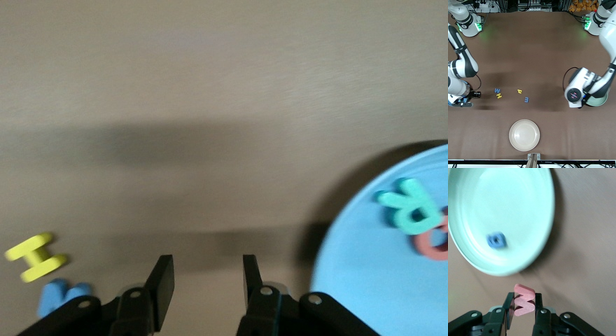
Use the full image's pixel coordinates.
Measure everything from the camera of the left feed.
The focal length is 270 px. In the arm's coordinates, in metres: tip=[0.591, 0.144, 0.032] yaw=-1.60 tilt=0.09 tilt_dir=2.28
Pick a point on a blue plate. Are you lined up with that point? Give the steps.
Blue plate: pixel (349, 280)
Spot straight below the gripper: (213, 241)
Offset right in the image ≈ 0.098 m
Offset up in the image ≈ -0.026 m
Image right, in the arm's axes = (cos(yaw), sin(yaw)) = (cos(-1.60), sin(-1.60)) = (-0.029, -1.000)
Image up, in the arm's axes = (-sin(yaw), cos(yaw)) = (1.000, -0.029)
Move = offset right × image right + offset up × image up = 0.098 × (-0.029, -1.000) + (-0.026) × (1.000, -0.029) = (-0.029, -0.097) m
Goal = tip + move = (0.591, 0.144) + (-0.029, -0.097) = (0.562, 0.047) m
Distance to move = √((-0.029)² + (-0.097)²) = 0.101 m
Lined up (within 0.02 m)? 0.101 ≥ 0.02, so no
